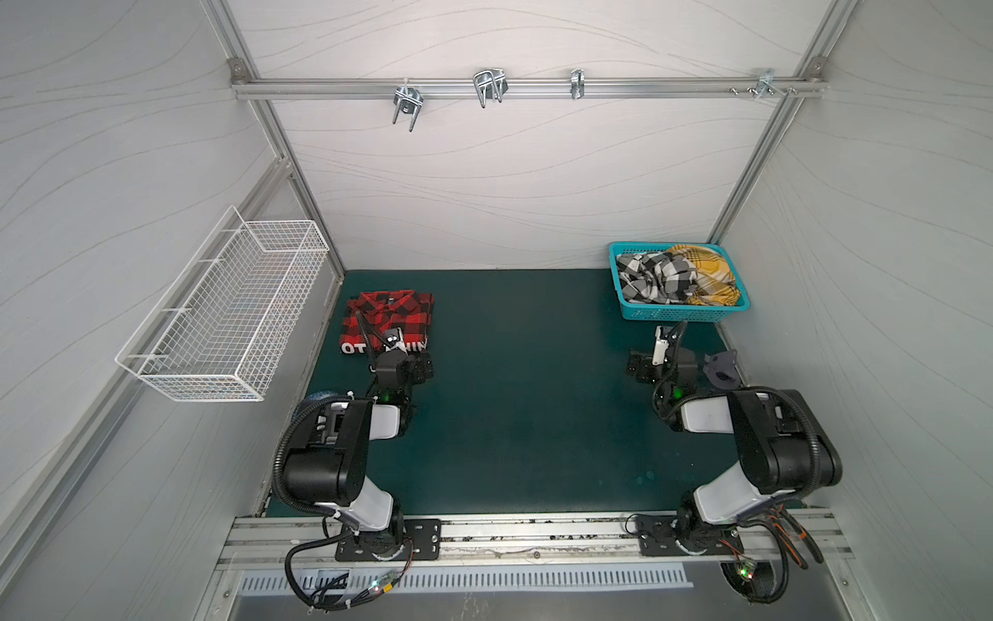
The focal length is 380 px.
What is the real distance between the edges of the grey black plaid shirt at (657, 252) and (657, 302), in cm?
15.6
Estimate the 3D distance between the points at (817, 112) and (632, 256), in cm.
53.3
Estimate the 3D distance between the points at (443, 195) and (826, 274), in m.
0.93
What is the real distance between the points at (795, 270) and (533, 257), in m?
0.71
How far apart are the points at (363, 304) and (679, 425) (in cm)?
86.0
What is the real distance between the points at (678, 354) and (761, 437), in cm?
29.5
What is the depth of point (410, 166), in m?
1.00
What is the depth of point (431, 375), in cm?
90.7
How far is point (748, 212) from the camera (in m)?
1.06
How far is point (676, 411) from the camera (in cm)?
70.7
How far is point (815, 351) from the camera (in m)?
0.81
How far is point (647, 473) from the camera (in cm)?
83.8
